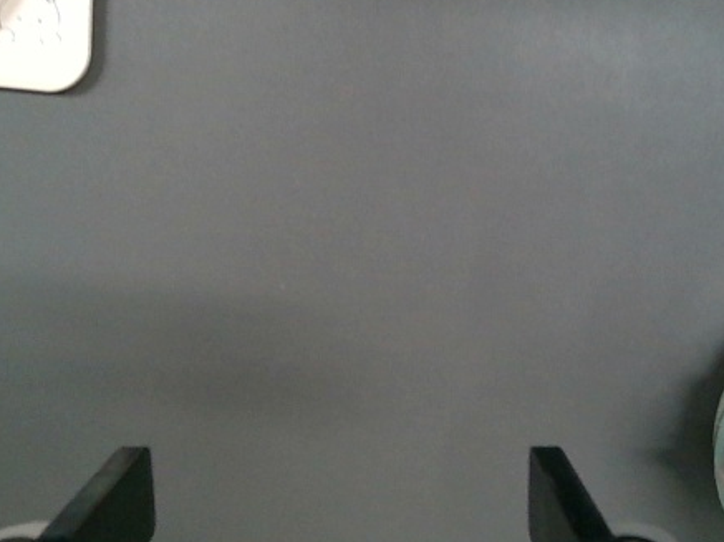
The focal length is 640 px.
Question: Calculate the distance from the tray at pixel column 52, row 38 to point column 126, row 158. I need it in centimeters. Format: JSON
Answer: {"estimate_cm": 11.3}

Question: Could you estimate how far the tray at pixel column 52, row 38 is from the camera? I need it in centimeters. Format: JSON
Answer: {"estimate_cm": 51.6}

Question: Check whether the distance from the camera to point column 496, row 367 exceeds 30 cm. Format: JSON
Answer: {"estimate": true}

